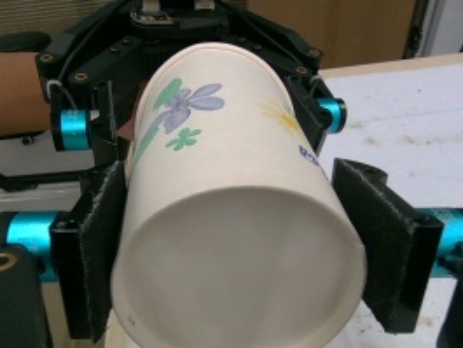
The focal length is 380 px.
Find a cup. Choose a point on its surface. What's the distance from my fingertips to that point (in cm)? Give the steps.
Where the fingertips would meet: at (228, 231), depth ~ 11.2 cm
Cup: at (241, 263), depth ~ 7.7 cm
Ahead = object depth - fingertip depth = 7.7 - 11.2 = -3.5 cm
Right of the fingertips ~ 0.0 cm
Down from the fingertips ~ 0.4 cm
Straight-line distance = sqrt(ahead**2 + right**2 + down**2) = sqrt((-3.5)**2 + 0.0**2 + 0.4**2) = 3.5 cm
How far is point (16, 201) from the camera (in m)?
1.49
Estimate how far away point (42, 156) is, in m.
1.67
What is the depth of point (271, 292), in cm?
8.1
